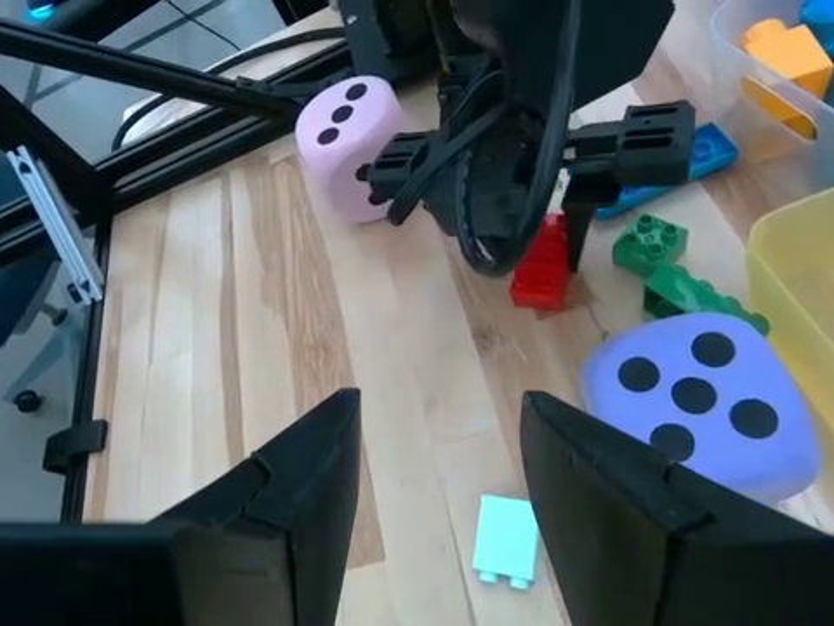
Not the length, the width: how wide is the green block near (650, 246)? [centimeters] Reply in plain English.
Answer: I'd put it at 3.4 centimetres.
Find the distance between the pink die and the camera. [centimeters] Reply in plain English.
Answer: 40.2 centimetres, roughly.
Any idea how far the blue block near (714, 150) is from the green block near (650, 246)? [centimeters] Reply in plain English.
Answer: I get 9.0 centimetres.
